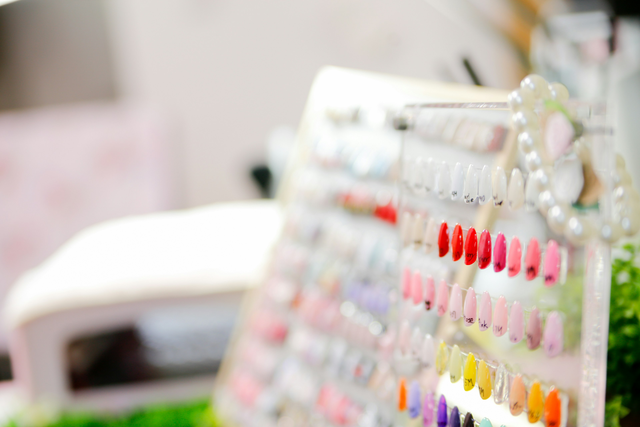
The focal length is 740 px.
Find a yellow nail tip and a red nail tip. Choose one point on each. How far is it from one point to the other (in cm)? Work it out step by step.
Yellow nail tip: pixel (484, 380), depth ≈ 45.4 cm
Red nail tip: pixel (532, 259), depth ≈ 43.3 cm
Gap across the image ≈ 7.9 cm
Depth gap = 45.4 - 43.3 = 2.1 cm
Total distance = sqrt(gap across the image^2 + depth gap^2) = sqrt(7.9^2 + 2.1^2) = 8.2 cm
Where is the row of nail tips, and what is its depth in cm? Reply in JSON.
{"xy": [488, 315], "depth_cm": 45.5}
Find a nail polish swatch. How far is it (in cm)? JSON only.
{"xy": [553, 335], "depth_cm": 42.8}
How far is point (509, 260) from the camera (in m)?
0.443
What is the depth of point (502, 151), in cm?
47.1
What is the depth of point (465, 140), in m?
0.500
